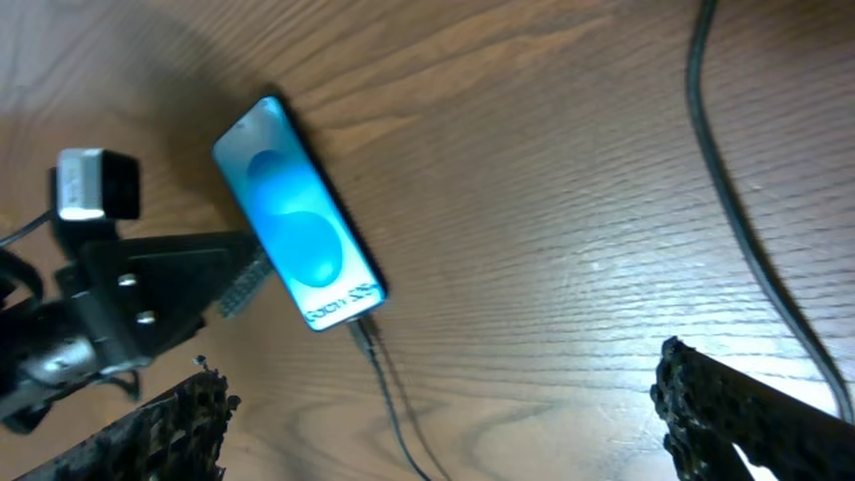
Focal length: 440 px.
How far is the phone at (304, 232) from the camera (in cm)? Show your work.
True size ≈ 15.9 cm
Endpoints: (241, 117), (351, 318)
Size in the image = √((351 - 241)² + (318 - 117)²) = 229 px
Depth = focal length × true size / size in the image = 440 × 15.9 / 229 = 30.6 cm
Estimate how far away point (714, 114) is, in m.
0.164
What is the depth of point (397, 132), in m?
0.246
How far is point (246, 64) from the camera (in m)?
0.296
